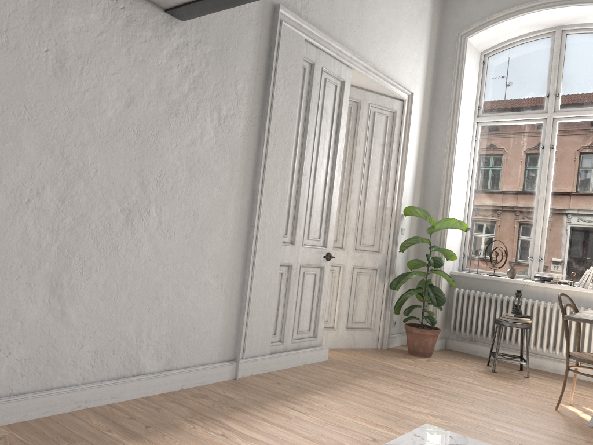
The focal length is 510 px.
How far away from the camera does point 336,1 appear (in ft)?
15.3

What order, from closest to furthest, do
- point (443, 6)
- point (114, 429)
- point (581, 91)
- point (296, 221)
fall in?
1. point (114, 429)
2. point (296, 221)
3. point (581, 91)
4. point (443, 6)

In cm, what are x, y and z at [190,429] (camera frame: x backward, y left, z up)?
(-286, 59, -113)

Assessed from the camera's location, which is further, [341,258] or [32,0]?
[341,258]

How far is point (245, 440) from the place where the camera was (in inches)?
110

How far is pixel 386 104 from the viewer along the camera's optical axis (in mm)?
5700

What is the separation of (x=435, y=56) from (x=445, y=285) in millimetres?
2821

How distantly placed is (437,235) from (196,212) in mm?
3510

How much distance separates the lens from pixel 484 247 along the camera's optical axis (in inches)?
249

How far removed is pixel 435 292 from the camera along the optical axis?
5581 mm

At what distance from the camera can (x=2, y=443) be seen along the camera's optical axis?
243cm

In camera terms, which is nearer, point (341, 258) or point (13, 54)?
point (13, 54)

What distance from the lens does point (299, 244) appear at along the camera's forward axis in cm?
453

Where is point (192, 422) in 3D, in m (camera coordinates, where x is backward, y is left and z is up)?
(-2.96, 0.60, -1.13)

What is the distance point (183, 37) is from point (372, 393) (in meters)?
2.92

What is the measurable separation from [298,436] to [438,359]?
3022 mm

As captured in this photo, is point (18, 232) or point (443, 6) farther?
point (443, 6)

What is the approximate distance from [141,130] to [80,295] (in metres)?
1.05

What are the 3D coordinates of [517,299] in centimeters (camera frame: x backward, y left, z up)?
(-535, -230, -75)

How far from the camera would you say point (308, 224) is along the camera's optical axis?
4.65 m

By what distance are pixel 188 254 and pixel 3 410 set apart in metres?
1.40

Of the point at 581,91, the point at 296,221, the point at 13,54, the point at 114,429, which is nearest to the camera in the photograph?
the point at 13,54

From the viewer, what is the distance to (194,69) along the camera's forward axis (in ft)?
11.4
